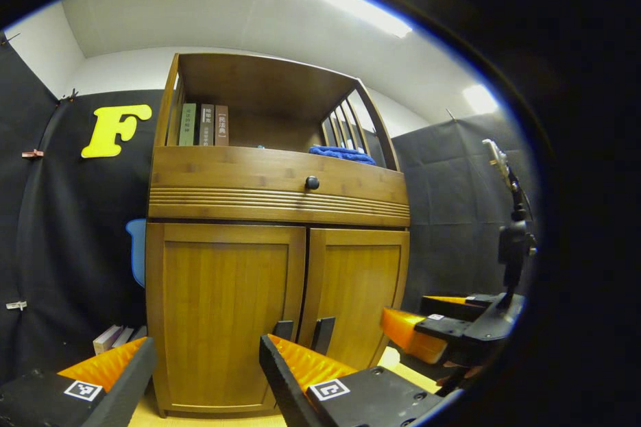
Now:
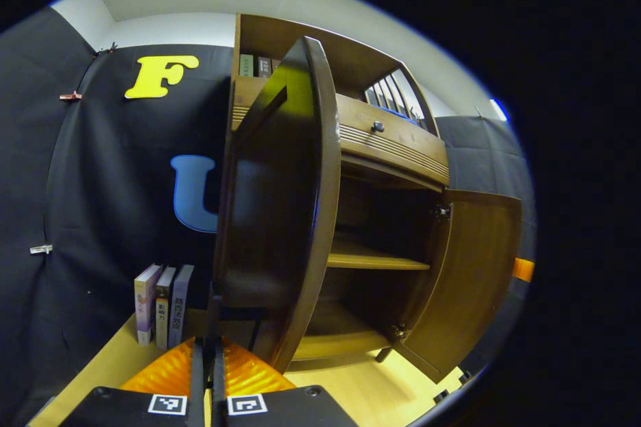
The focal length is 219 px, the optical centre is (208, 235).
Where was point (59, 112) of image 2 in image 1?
[23, 171]
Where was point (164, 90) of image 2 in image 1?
[118, 148]
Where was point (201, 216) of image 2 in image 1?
hidden
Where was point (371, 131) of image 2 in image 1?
[305, 189]
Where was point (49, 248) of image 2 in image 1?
[24, 304]
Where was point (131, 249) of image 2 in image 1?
[98, 308]
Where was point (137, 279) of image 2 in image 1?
[96, 341]
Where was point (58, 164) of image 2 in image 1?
[25, 225]
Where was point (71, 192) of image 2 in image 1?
[39, 252]
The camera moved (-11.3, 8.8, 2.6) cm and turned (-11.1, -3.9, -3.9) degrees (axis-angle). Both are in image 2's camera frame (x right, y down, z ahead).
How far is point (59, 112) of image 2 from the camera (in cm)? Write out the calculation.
In image 1: (23, 171)
Lens distortion: too large to triangulate
Depth ≈ 61.3 cm
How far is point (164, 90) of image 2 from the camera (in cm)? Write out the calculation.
In image 1: (118, 148)
Lens distortion: too large to triangulate
Depth ≈ 70.4 cm
